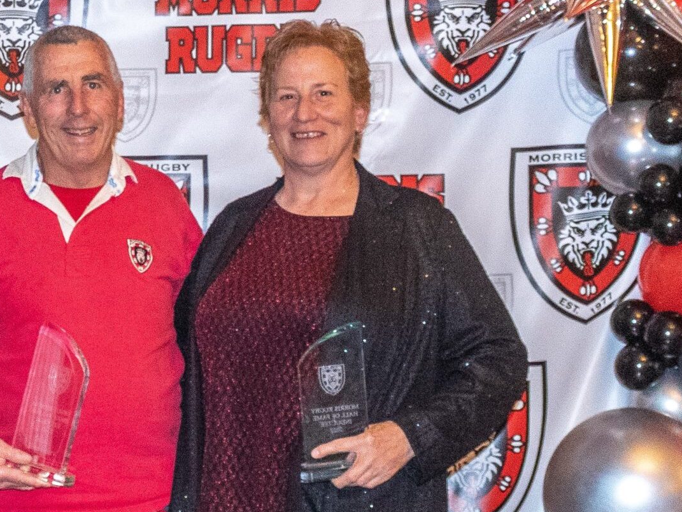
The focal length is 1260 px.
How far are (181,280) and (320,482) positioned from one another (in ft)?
1.91

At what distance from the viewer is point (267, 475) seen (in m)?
2.46

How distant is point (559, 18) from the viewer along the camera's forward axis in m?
3.06

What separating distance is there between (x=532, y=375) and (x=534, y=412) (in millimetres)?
97

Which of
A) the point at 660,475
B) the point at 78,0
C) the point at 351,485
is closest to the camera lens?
the point at 351,485

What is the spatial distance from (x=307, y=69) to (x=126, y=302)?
0.60 metres

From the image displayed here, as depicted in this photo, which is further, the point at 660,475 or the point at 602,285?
the point at 602,285

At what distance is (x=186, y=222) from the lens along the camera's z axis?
2822 millimetres

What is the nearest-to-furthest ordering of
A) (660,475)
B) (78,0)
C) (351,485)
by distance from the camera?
(351,485) → (660,475) → (78,0)

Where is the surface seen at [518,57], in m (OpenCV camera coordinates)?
(0.46, -0.52, 3.42)

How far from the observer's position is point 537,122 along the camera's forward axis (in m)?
3.42

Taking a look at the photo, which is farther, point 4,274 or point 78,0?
point 78,0

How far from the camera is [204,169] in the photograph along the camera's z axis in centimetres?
343

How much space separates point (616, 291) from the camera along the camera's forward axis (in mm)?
3438

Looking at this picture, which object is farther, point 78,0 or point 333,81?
point 78,0

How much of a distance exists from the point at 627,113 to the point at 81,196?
127cm

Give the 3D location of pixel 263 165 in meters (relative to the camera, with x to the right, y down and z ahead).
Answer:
(-0.21, -0.25, 3.44)

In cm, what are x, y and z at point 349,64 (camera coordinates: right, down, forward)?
(2, -39, 258)

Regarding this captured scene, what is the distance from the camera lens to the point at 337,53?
8.43 ft

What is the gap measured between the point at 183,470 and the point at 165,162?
1124 millimetres

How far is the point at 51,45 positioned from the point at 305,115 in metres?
0.59

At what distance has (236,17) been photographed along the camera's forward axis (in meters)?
3.42

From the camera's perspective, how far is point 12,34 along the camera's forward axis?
3.37 metres
